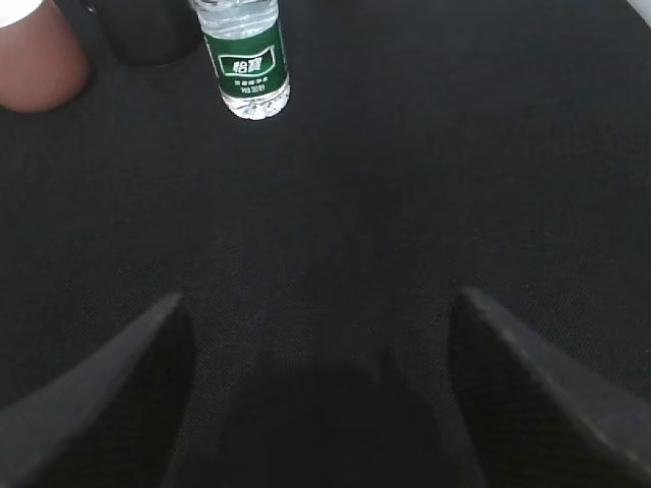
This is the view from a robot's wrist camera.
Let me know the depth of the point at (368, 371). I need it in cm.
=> Seen from the camera, the point at (368, 371) lies at a depth of 25.5 cm.
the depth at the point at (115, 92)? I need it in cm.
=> Relative to the camera, the point at (115, 92) sits at a depth of 40.8 cm.
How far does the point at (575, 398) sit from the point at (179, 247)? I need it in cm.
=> The distance of the point at (179, 247) from the point at (575, 398) is about 27.0 cm.
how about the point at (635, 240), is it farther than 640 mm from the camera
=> no
